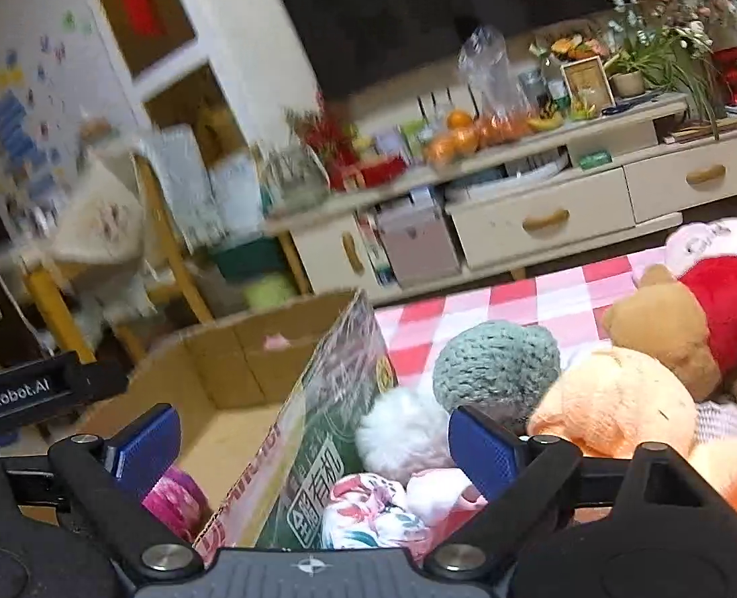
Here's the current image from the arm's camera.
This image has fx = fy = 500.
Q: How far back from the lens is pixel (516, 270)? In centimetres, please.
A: 127.8 centimetres
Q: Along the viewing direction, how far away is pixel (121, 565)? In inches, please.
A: 2.4 inches
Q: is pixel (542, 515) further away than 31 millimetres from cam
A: Yes
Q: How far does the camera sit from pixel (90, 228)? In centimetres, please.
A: 138.7 centimetres
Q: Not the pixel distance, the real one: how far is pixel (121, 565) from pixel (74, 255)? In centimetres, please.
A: 157.6 centimetres
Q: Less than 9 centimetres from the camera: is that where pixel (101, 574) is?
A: Yes
